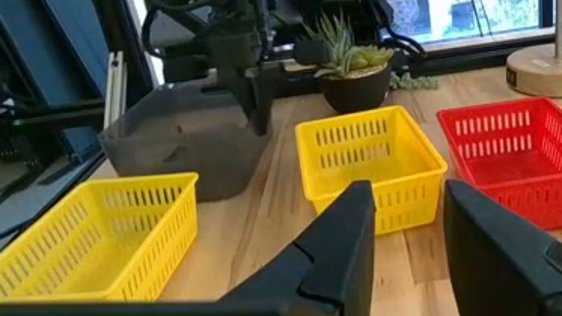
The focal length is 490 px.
I need the actual distance from the spot at pixel column 326, row 14 to the spot at pixel column 287, row 200, not the on-screen one. I need it in cm.

It's about 34.6cm.

What distance separates the spot at pixel column 39, row 282 from the camera in cm?

Roughly 42.5cm.

dist the spot at pixel column 39, row 282 to the spot at pixel column 380, row 270 in cm?

~26.7cm

The spot at pixel column 8, row 267 is how far from the spot at pixel column 255, row 56 in cm?

Straight line: 27.3cm.

Farther one, the spot at pixel column 287, row 200 or the spot at pixel column 415, row 274?

The spot at pixel column 287, row 200 sits farther back.

What depth does the camera see the spot at pixel column 326, row 14 at in cm?

71.3cm or so.

Identify whichever of the spot at pixel column 255, row 56 and the spot at pixel column 8, row 267 lies farther from the camera.

The spot at pixel column 255, row 56 lies farther out.

